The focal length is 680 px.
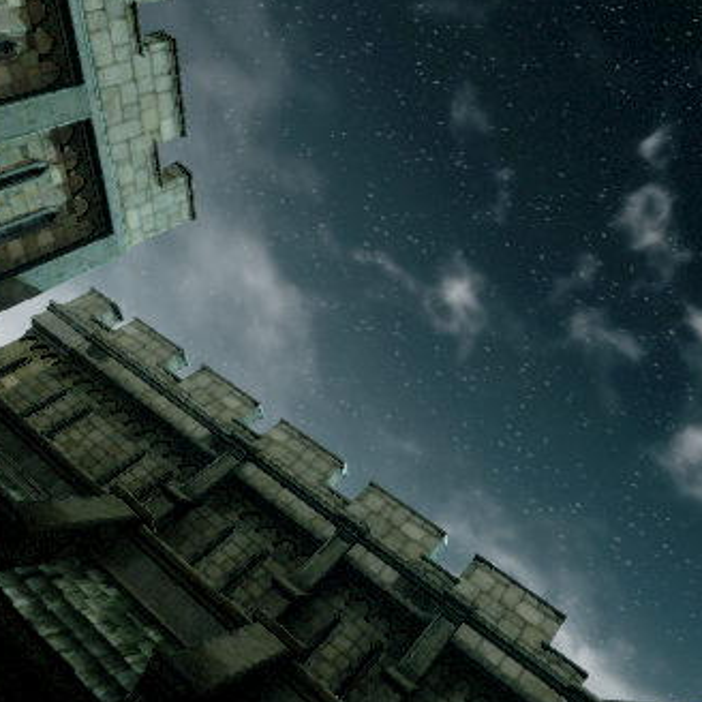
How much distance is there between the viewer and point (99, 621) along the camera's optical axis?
989cm

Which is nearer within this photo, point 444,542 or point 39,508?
point 39,508

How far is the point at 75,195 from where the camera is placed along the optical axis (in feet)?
45.8

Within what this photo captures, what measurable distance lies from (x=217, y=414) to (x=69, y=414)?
3.77 m

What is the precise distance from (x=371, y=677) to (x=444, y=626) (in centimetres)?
175

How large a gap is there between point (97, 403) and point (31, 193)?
669cm

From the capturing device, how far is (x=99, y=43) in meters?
12.7

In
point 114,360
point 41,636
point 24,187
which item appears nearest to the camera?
point 41,636

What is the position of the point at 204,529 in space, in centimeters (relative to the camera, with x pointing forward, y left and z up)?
(1559, 327, -403)

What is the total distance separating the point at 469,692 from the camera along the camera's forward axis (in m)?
13.1

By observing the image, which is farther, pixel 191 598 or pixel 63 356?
pixel 63 356

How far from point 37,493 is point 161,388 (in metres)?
6.47

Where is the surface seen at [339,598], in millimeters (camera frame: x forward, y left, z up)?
(14483, 220, -5223)

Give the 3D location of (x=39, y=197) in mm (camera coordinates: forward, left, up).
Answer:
(13443, 5954, 2933)

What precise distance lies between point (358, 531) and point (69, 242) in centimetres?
862

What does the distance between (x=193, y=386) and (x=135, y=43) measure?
8696 mm

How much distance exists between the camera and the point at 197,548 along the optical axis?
15202 mm

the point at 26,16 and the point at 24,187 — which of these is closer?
the point at 26,16

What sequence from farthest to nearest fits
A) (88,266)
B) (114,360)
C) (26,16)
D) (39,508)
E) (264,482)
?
(114,360) > (264,482) > (88,266) > (26,16) > (39,508)

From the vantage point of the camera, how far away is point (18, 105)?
12043 mm

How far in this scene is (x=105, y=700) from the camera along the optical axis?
8.57 metres

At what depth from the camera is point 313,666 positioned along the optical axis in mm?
13389

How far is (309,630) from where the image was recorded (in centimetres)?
1393
